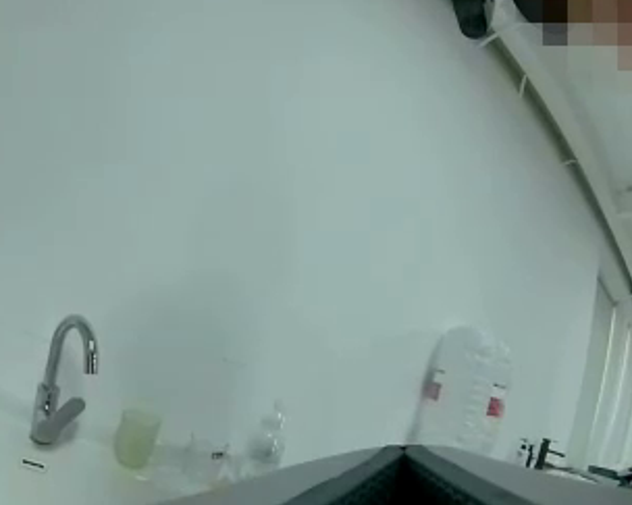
**Estimate how far from the lens pixel [450, 271] is. I need it in millimeters. Roughly is fine. Say it as you would aloud.**
One thousand sixty millimetres

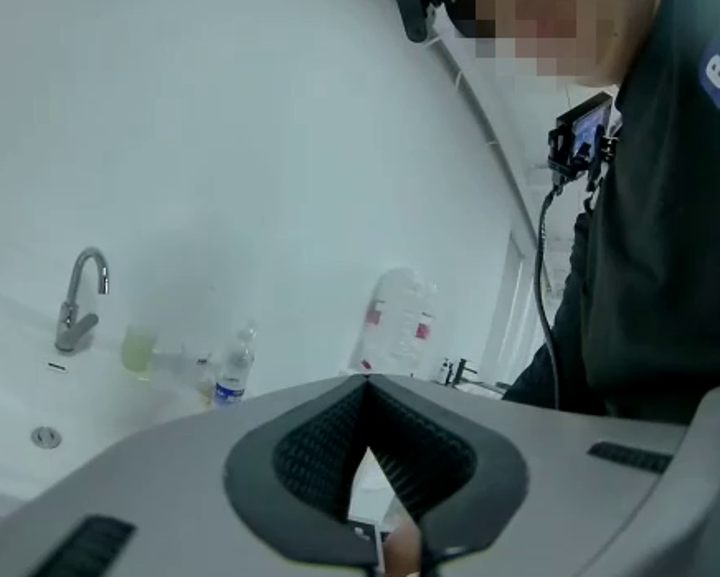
**Estimate how far from the lens pixel [448, 78] is. I need it in millimeters. Roughly is fine. Say it as you would aloud.**
One thousand two hundred eighty-six millimetres

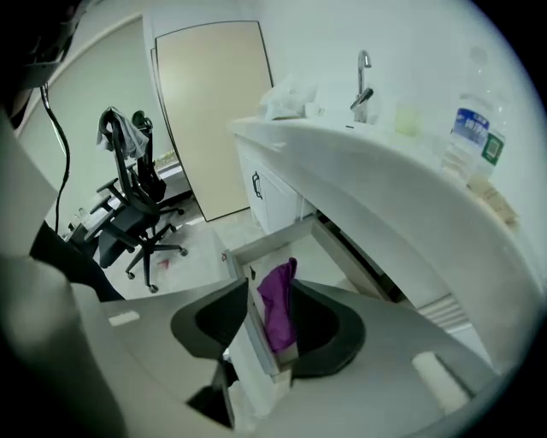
**Estimate how far from the lens pixel [247, 227] is. I need it in millimeters. Roughly is fine. Say it as you would aloud.**
One thousand one hundred twenty-eight millimetres

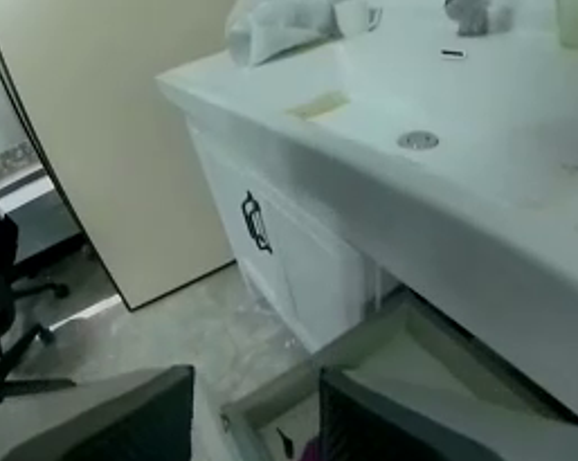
**Estimate how far from the lens pixel [459, 131] is. I need it in millimeters. Roughly is fine. Say it as you would aloud.**
Four hundred ninety-six millimetres

